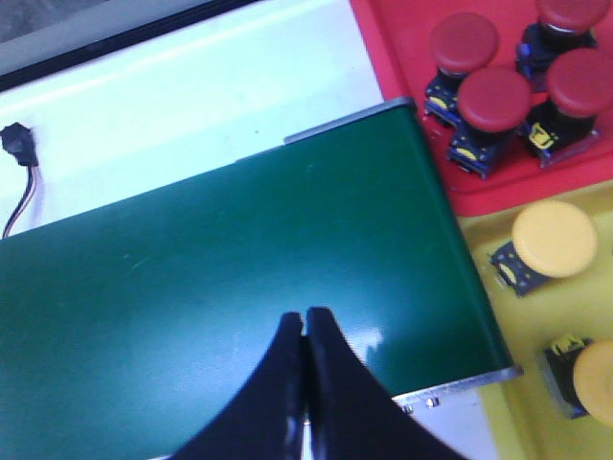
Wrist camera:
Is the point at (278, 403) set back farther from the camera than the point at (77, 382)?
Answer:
no
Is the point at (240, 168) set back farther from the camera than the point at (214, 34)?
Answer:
no
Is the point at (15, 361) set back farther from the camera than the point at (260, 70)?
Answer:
no
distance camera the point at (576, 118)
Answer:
about 260 mm
